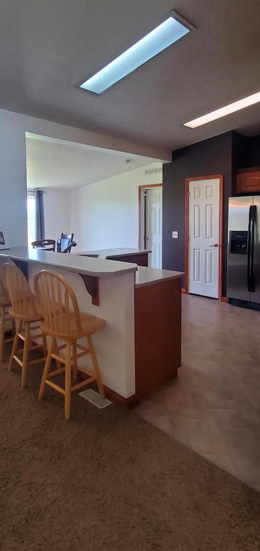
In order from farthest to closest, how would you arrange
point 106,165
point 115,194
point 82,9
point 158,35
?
point 115,194 > point 106,165 > point 158,35 > point 82,9

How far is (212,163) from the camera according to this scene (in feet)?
15.5

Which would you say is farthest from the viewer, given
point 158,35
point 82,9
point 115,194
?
point 115,194

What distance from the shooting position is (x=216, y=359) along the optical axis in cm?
289

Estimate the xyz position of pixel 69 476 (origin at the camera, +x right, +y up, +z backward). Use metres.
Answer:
(-0.30, -0.98, -1.59)

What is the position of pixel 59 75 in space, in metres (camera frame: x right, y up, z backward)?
(-0.61, 1.74, -2.38)

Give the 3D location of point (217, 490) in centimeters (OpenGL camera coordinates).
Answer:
(41, -99, -154)

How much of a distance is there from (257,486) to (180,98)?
3.37m

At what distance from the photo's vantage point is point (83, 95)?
2776mm

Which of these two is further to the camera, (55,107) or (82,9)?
(55,107)

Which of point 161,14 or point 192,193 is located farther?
point 192,193

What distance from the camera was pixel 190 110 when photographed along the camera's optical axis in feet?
11.4

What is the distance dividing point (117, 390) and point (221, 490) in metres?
0.85

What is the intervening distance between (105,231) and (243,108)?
15.0 ft

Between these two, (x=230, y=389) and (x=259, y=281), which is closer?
(x=230, y=389)

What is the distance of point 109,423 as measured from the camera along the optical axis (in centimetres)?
197

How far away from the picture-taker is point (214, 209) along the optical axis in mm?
4834

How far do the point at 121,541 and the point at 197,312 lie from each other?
3.25 meters

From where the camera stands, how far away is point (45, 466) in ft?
5.43

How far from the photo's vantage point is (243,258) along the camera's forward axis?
4453 mm

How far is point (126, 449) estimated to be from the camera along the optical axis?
177cm

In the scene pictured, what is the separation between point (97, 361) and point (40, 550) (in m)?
1.13

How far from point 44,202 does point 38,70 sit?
20.4 feet
